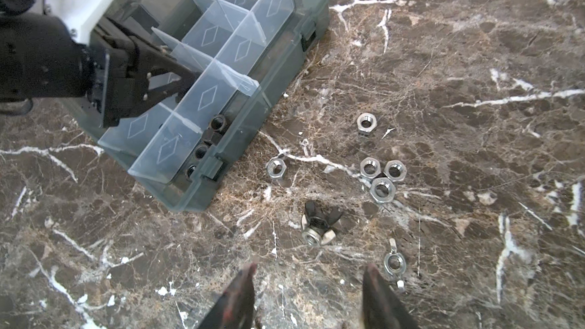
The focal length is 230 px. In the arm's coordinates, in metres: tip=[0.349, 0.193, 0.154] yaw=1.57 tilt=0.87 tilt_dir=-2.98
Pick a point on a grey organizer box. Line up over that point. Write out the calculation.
Grey organizer box: at (241, 30)
Spot straight below the gripper: (334, 264)
Gap right in the picture ≈ -0.097 m
Gap up in the picture ≈ 0.238 m
Picture right, in the arm's axes = (cos(yaw), sin(yaw)) = (cos(1.57), sin(1.57)) = (0.001, 1.000)
Picture up, in the arm's axes = (-sin(yaw), cos(yaw)) = (-1.000, 0.001)
Move = gap right * picture right + gap up * picture up = -0.097 * (0.001, 1.000) + 0.238 * (-1.000, 0.001) = (-0.238, -0.097) m
Goal = tip + move = (0.349, 0.193) + (-0.238, -0.097) = (0.111, 0.096) m
Distance to move = sqrt((-0.238)^2 + (-0.097)^2) = 0.257 m
Lined up before moving (within 0.02 m)? 0.257 >= 0.02, so no
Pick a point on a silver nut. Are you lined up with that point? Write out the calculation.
Silver nut: at (367, 123)
Spot straight below the gripper: (334, 264)
Gap right in the picture ≈ 0.044 m
Gap up in the picture ≈ 0.140 m
Picture right, in the arm's axes = (cos(yaw), sin(yaw)) = (cos(1.57), sin(1.57)) = (0.001, 1.000)
Picture up, in the arm's axes = (-sin(yaw), cos(yaw)) = (-1.000, 0.001)
Move = gap right * picture right + gap up * picture up = 0.044 * (0.001, 1.000) + 0.140 * (-1.000, 0.001) = (-0.140, 0.044) m
Goal = tip + move = (0.349, 0.193) + (-0.140, 0.044) = (0.209, 0.237) m
Distance to move = sqrt((-0.140)^2 + 0.044^2) = 0.147 m
Lined up (within 0.02 m)? 0.147 >= 0.02, so no
